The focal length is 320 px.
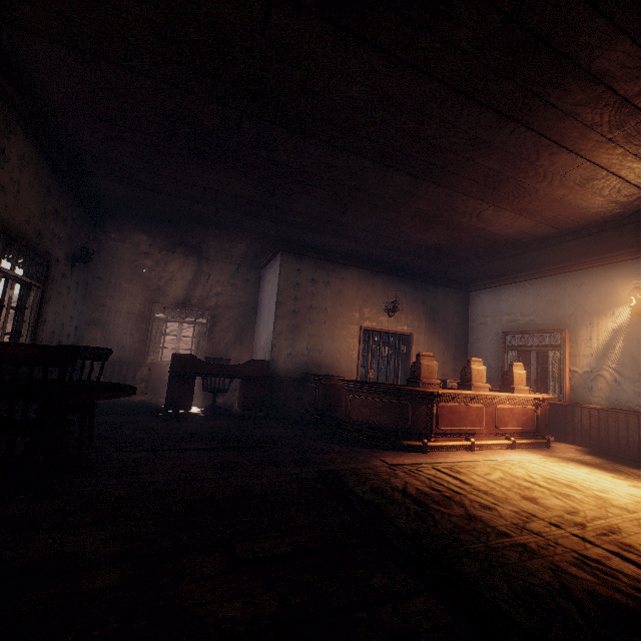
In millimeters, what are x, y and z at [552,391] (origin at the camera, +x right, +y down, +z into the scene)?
(5231, 1593, 7230)

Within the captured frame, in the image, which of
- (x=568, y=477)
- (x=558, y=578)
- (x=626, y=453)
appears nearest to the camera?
(x=558, y=578)

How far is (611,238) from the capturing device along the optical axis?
587 centimetres

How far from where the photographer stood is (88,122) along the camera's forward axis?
13.0 ft

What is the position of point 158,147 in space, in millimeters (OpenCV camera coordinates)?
(-2184, -2333, 4328)

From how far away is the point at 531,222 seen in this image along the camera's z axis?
18.1 feet

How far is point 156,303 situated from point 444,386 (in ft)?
24.9

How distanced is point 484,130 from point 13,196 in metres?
5.43

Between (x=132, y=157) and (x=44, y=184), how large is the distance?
1217mm

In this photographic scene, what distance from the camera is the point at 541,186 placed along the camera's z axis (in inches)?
176

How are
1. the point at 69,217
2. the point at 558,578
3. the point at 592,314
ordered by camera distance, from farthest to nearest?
the point at 592,314 > the point at 69,217 > the point at 558,578

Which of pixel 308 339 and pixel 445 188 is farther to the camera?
pixel 308 339

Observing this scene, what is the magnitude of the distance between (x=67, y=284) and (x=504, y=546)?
7.18 m

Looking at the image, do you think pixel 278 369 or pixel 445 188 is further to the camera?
pixel 278 369

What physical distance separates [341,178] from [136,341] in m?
6.35

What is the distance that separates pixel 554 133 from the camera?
3.49 m

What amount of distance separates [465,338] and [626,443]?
13.9ft

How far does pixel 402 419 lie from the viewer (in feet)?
16.9

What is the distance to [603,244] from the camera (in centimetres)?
615

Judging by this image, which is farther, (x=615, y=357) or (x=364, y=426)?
(x=615, y=357)

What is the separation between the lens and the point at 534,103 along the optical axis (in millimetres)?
3133

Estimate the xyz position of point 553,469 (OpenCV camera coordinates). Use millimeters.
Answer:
(3329, 2126, 4582)

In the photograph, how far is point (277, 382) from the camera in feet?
23.5
